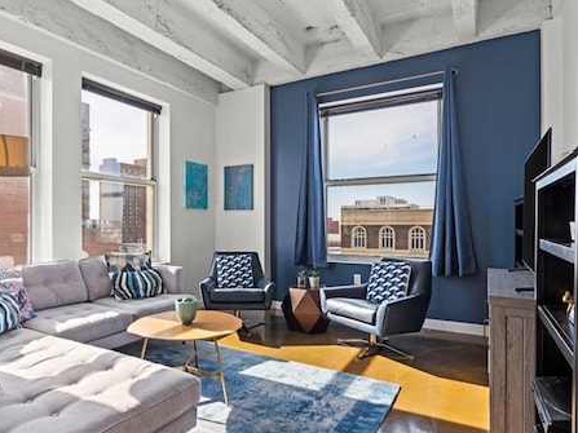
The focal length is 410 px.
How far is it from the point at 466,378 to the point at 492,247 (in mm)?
1539

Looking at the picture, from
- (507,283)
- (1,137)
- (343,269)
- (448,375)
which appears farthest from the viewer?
(343,269)

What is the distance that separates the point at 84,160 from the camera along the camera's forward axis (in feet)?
12.5

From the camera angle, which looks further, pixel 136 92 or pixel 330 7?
pixel 136 92

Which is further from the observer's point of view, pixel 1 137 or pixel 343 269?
pixel 343 269

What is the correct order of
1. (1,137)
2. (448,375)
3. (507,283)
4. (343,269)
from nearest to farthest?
1. (1,137)
2. (507,283)
3. (448,375)
4. (343,269)

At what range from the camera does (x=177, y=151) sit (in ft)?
15.7

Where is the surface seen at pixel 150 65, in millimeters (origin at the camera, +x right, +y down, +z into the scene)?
(-1485, -1616, 4223)

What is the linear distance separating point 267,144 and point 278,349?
8.58ft

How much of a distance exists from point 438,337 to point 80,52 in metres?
4.35

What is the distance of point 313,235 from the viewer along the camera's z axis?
189 inches

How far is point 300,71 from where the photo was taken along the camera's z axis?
4759 millimetres

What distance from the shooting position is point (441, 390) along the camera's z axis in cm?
283

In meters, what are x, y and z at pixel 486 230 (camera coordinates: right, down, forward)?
(1.89, 0.14, 4.18)

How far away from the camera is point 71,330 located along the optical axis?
102 inches

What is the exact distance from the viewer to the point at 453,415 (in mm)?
2477

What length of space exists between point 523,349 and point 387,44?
350 centimetres

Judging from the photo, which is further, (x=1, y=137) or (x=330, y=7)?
(x=330, y=7)

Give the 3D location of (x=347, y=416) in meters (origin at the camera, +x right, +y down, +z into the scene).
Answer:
(0.32, 1.14, 2.36)

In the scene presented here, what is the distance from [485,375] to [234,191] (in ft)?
11.0

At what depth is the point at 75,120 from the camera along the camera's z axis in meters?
3.58

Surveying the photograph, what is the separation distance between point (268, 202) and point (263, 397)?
2.89 m

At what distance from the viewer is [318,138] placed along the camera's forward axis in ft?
15.9
